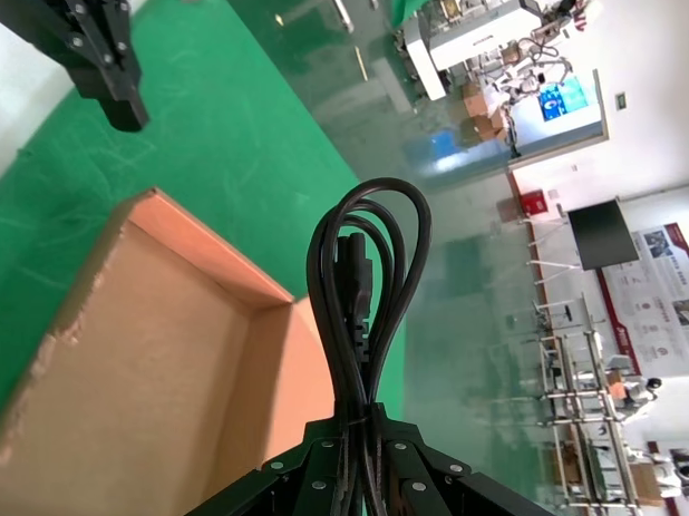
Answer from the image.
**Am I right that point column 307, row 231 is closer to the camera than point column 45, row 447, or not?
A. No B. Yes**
A

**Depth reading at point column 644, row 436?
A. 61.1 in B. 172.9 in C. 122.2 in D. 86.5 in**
B

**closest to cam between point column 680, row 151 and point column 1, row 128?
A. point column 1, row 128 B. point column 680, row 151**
A

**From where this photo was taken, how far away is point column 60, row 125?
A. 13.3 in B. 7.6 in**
A

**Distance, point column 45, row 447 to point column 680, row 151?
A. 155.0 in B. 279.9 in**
B

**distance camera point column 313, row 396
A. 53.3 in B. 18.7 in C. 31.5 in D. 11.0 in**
B

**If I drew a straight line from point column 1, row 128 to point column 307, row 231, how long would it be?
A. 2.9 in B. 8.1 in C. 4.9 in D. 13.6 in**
D

